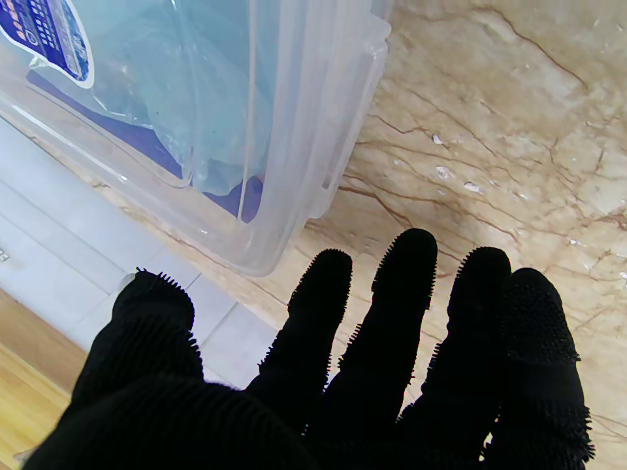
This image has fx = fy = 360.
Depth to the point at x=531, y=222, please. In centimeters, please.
15.1 cm
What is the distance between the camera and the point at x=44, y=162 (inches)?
15.6 in
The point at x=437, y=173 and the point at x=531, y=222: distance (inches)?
1.8 in
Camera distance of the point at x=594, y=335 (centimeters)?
16.8 cm
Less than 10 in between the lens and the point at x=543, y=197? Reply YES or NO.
YES
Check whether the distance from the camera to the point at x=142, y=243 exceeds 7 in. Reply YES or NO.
YES
